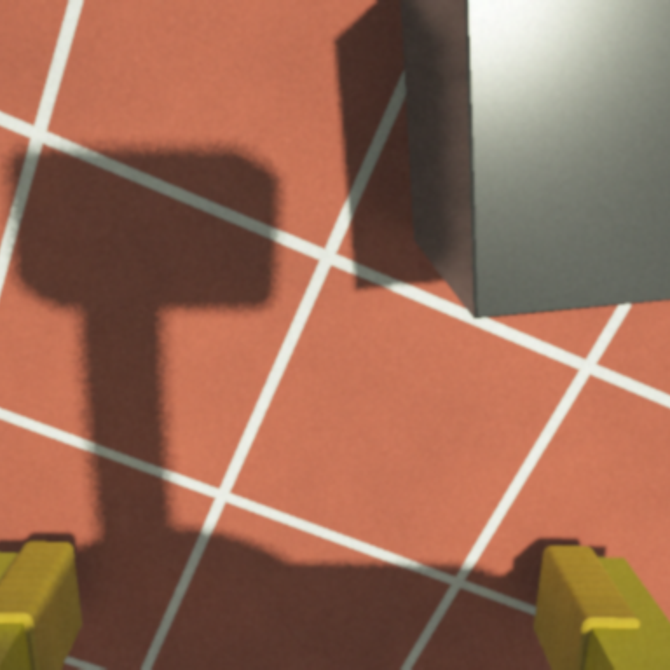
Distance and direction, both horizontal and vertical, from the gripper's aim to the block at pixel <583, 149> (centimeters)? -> Right by 2.7 centimetres / up by 8.5 centimetres.
